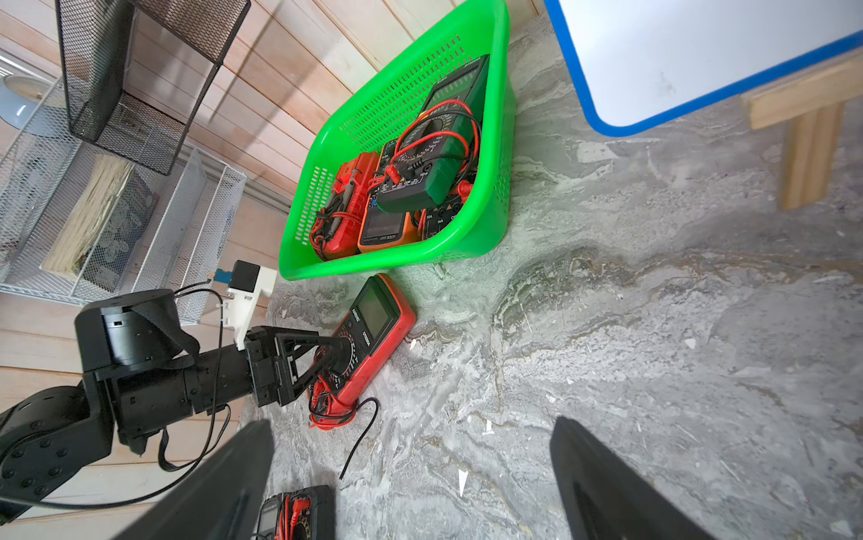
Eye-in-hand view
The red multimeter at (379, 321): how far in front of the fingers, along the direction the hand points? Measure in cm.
23.4 centimetres

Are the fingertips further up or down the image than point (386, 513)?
up

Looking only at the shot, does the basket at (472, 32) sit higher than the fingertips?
yes

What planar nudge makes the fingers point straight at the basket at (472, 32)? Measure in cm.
right by 6.2 centimetres, up by 15.5 centimetres

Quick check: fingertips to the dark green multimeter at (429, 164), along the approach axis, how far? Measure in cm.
21.3 centimetres

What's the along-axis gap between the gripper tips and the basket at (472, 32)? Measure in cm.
34.8 centimetres

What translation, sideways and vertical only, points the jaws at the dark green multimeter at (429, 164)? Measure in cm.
right by 1.2 centimetres, up by 4.4 centimetres

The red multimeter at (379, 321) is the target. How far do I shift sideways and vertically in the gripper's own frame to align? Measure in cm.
left by 4.4 centimetres, down by 12.9 centimetres

